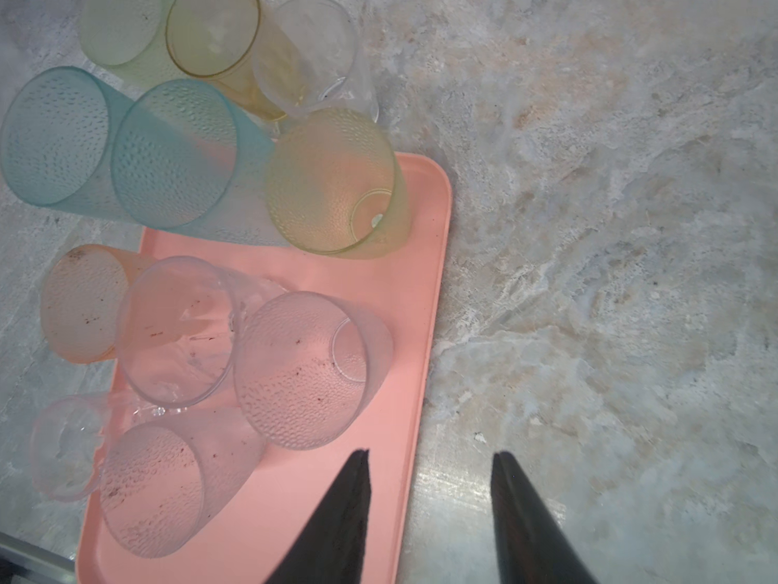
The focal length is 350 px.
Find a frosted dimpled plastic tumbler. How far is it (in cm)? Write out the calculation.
Pixel: (181, 463)
Edges: (135, 427), (214, 516)
Size in the image = sqrt((214 - 135)**2 + (516 - 427)**2) = 119 px
Actual size ~ 7.2 cm
Distance = focal length * actual size / size in the image = 350 * 7.2 / 119 = 21.2 cm
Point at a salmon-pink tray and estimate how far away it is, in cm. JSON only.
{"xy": [240, 546], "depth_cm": 28.3}
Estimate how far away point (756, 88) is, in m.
0.257
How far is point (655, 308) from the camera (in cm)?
25.4
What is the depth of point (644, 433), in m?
0.248
